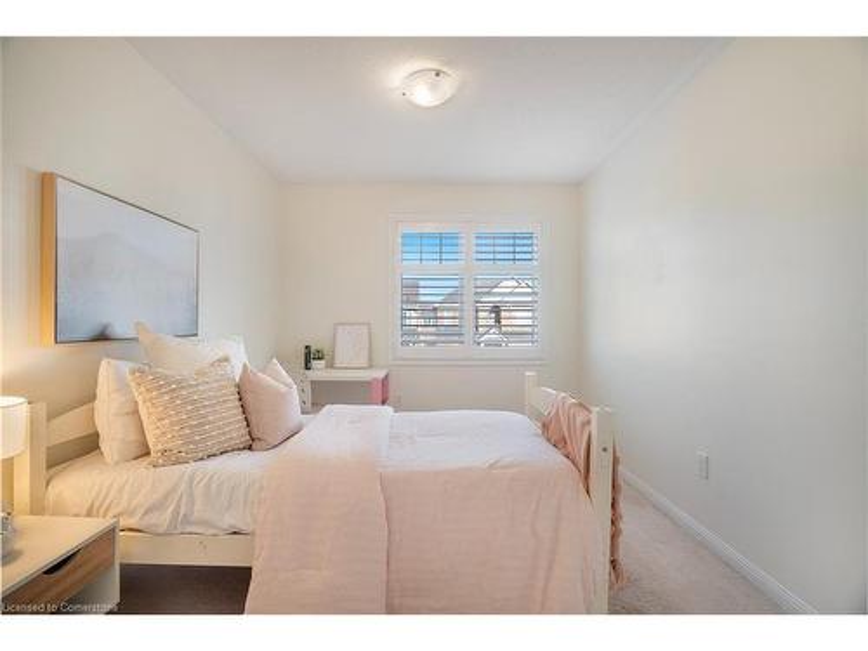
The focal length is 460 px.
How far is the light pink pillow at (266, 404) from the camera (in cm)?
196.3
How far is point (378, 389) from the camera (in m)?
3.695
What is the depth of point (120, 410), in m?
1.739
